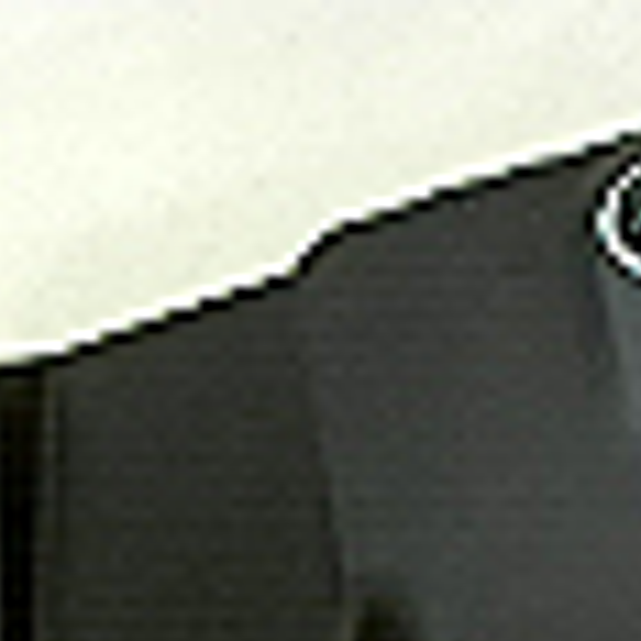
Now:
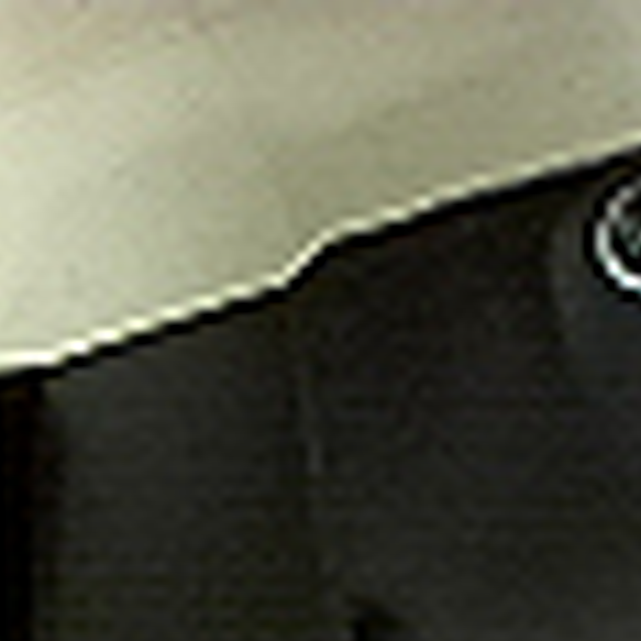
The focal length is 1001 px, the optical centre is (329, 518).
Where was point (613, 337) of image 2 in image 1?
[616, 320]
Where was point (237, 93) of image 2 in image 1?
[240, 79]
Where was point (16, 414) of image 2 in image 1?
[24, 403]
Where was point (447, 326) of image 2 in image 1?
[451, 312]
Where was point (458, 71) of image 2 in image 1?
[461, 56]
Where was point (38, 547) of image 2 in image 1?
[46, 534]
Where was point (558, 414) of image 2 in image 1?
[562, 399]
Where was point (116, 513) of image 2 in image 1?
[122, 501]
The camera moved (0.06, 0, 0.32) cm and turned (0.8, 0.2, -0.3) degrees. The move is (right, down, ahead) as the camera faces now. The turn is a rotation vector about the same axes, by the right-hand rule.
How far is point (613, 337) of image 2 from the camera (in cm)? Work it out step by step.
In image 1: (616, 320)
Lens distortion: small
Without the rotation = (616, 320) rotated by (-0.8, -0.2, 0.3) degrees = (612, 336)
Parallax in x = 612 − 613 = -1 px, too small to triangulate
Estimated depth ≈ 43.3 cm
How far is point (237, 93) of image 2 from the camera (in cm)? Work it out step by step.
In image 1: (240, 79)
Lens distortion: small
Without the rotation = (240, 79) rotated by (-0.8, -0.2, 0.3) degrees = (239, 95)
Parallax in x = 239 − 237 = 2 px, too small to triangulate
Estimated depth ≈ 85.4 cm
